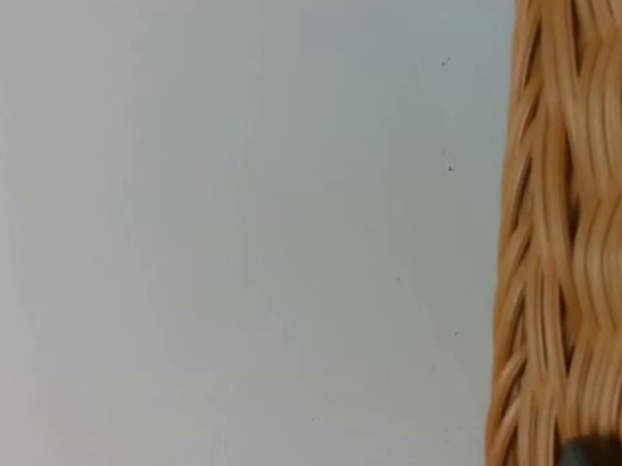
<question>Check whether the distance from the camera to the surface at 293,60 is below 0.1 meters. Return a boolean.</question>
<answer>false</answer>
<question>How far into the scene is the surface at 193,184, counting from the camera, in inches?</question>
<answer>10.6</answer>
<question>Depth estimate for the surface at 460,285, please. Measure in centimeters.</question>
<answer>27.7</answer>
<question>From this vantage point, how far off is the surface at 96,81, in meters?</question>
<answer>0.271</answer>
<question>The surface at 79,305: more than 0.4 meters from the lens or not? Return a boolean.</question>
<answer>false</answer>
